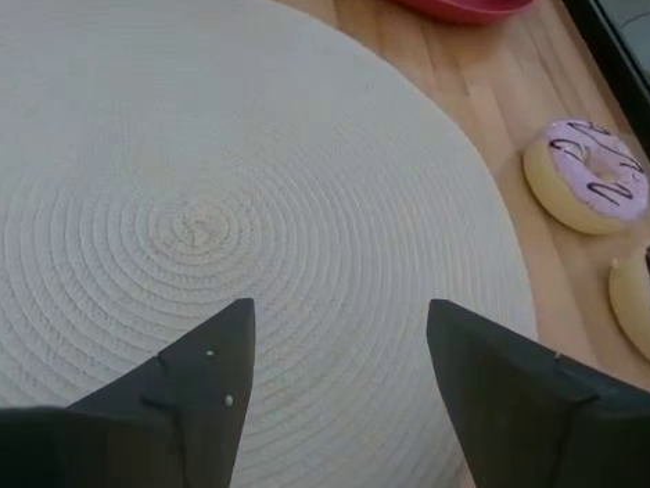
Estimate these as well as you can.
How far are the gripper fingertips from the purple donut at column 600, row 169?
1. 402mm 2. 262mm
2
